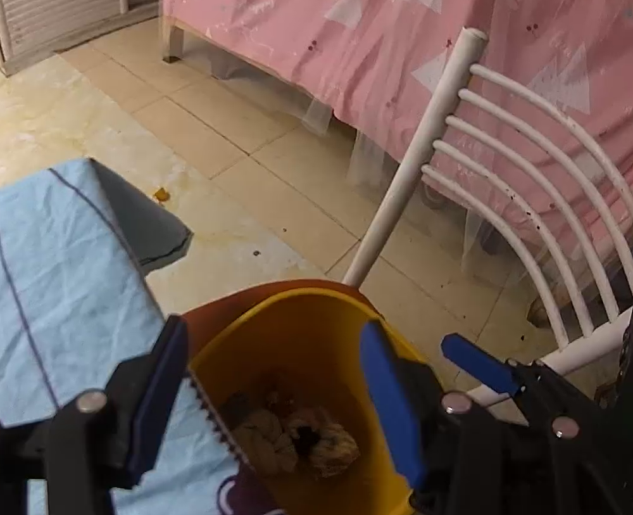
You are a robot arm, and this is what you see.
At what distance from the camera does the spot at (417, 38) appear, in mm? Relative to the camera, the spot at (417, 38) sits at a depth of 974mm.
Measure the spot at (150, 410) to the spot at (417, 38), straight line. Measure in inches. distance from the spot at (150, 410) to the spot at (417, 38) is roughly 45.7in
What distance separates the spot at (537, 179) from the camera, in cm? Seen from the camera, the spot at (537, 179) lies at a depth of 36.4cm.
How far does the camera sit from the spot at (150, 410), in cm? From the viewpoint of this photo, the spot at (150, 410) is 7.9cm away.
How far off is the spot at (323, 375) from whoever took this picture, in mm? The spot at (323, 375) is at a depth of 467mm.
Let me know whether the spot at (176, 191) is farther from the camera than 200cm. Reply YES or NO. NO
